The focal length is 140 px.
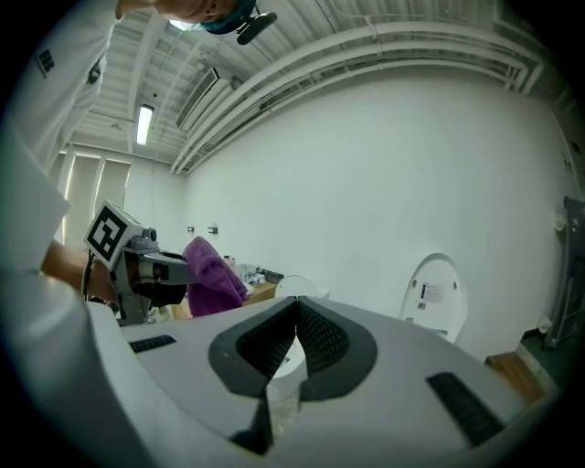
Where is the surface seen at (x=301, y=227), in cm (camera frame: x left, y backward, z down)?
(-5.7, -114.8, -1.9)

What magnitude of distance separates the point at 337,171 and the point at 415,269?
0.85 metres

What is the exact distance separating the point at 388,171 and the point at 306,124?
0.89 m

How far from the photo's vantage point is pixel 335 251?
0.97 metres

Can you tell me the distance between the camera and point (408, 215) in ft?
2.37

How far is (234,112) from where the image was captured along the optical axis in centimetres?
133.5

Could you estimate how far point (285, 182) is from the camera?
4.139 ft

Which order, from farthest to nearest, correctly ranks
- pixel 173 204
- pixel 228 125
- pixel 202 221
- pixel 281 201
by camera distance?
pixel 173 204, pixel 202 221, pixel 228 125, pixel 281 201

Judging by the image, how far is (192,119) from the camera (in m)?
1.47

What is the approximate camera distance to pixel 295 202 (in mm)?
1189

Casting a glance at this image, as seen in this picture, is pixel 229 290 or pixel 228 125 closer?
pixel 229 290

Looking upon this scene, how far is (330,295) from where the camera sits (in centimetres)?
96.7

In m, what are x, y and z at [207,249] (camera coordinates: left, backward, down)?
(0.123, -0.174, 0.028)

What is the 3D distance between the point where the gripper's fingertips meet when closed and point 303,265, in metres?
1.04

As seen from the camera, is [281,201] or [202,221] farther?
[202,221]

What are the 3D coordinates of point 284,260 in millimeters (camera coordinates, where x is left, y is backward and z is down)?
(87, -1222, 285)

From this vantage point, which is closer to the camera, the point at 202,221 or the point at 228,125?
the point at 228,125

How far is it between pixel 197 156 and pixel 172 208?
5.220 ft

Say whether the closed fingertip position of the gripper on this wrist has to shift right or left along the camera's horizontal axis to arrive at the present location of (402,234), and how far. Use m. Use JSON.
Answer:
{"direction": "right", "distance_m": 0.687}

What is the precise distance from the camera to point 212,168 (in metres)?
2.20

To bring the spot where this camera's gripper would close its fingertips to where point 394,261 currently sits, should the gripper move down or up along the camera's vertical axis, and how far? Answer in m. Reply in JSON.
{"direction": "down", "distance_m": 0.154}

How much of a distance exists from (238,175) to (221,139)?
3.427 feet

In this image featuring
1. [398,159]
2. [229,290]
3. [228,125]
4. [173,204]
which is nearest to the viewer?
[229,290]

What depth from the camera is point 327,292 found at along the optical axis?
0.91 meters

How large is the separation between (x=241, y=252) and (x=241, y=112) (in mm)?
1854

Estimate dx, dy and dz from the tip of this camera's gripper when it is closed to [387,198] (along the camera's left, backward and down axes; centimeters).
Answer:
(-61.7, -69.1, -25.5)

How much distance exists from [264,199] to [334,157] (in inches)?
31.12
